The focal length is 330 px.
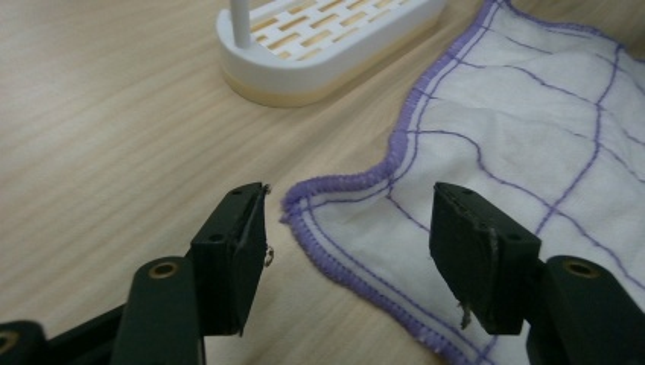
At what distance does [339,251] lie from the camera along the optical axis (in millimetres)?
129

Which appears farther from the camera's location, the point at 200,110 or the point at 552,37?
the point at 552,37

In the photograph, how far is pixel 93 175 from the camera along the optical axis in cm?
13.7

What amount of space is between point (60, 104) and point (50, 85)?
0.015 meters

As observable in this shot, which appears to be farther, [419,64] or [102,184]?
[419,64]

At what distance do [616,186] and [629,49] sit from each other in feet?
0.438

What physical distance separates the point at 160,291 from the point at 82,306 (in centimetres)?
7.4

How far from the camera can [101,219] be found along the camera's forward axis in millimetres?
127

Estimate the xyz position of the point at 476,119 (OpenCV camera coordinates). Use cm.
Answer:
(8.3, -3.4, 17.6)

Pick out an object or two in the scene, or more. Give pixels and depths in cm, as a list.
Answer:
- cloth (534, 114): 18.2 cm

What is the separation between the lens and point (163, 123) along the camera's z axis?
0.508ft

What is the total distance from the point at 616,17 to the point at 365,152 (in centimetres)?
24.9

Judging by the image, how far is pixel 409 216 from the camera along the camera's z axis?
0.140 m

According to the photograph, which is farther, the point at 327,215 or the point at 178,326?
the point at 327,215

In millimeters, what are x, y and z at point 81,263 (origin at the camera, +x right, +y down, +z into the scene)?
(-86, 29, 117)

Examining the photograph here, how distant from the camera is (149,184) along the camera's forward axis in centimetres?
13.7

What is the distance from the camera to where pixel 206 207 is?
5.26 inches

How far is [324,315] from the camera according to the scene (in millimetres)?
116
